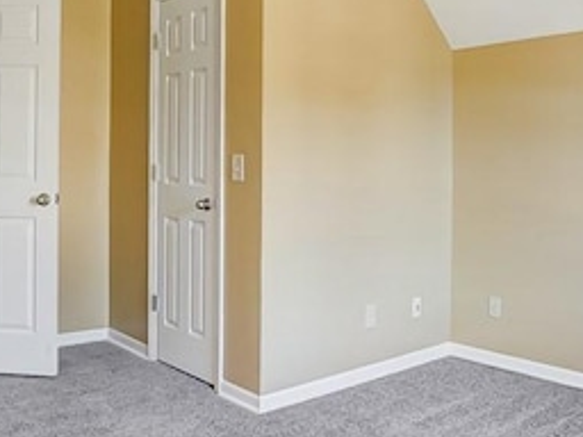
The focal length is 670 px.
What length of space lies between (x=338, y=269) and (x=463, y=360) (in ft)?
3.77

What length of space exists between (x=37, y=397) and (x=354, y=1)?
254 cm

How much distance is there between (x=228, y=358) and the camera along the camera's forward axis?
130 inches

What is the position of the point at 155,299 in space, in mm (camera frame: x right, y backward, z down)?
(-782, -3867, 455)

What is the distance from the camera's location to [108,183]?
4.31 m

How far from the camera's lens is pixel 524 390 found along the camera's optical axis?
141 inches

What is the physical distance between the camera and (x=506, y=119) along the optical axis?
155 inches

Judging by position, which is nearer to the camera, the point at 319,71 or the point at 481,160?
the point at 319,71

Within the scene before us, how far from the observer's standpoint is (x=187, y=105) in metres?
3.57

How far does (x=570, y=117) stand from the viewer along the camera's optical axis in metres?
3.68

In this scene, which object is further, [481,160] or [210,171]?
[481,160]

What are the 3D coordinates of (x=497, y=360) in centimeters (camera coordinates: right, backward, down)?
(118, -401, 81)

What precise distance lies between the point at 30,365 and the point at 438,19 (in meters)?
3.01

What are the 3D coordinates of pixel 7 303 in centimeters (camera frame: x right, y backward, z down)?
(-153, -359, 45)

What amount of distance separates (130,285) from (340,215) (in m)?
1.46

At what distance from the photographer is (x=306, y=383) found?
131 inches

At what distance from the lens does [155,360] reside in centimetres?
386

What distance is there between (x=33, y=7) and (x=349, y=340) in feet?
7.98

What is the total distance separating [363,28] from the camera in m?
3.53

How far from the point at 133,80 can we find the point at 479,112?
2094mm
